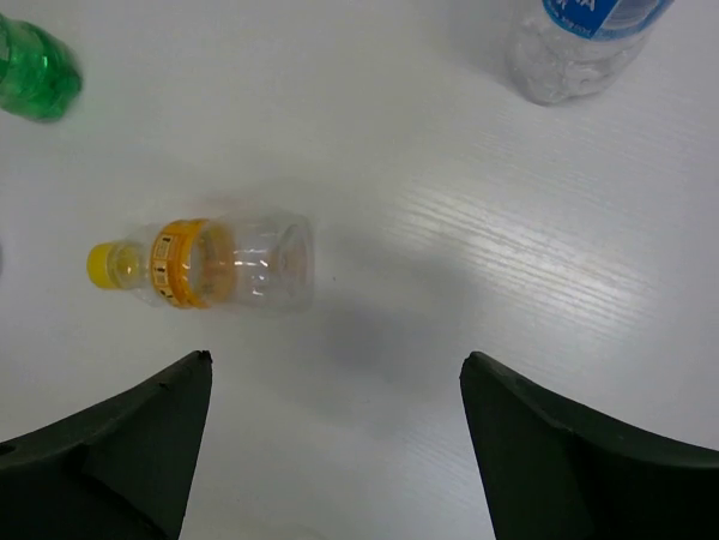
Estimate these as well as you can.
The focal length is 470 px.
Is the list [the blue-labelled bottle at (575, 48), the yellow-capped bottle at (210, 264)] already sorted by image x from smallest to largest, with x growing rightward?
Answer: no
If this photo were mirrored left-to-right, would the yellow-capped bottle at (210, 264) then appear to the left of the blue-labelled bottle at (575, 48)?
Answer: no
